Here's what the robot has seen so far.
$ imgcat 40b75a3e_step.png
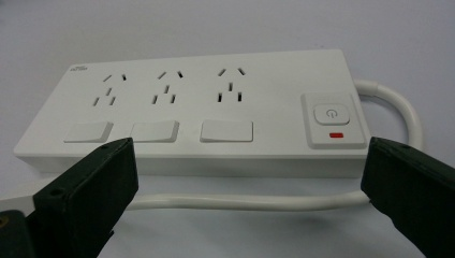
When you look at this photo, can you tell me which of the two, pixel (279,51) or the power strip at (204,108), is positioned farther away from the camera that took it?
pixel (279,51)

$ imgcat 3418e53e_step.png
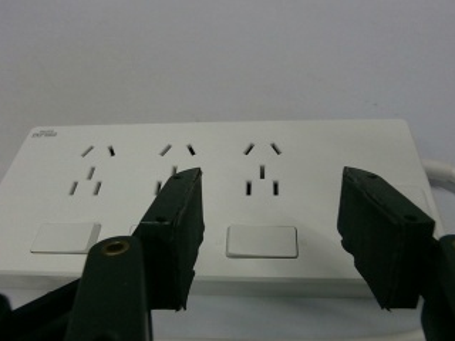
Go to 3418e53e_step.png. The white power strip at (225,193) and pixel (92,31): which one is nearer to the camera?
white power strip at (225,193)

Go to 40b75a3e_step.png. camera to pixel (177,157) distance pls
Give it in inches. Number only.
5.1

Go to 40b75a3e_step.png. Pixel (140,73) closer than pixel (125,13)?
yes

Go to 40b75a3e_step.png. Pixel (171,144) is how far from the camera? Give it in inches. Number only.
5.2

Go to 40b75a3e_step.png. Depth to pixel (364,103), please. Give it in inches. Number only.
6.4

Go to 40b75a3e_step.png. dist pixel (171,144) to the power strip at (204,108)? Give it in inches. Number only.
1.2

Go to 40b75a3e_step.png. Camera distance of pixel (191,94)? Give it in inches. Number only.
6.0

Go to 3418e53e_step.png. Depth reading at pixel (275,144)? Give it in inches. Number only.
6.2

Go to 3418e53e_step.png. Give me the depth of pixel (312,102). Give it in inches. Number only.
8.1

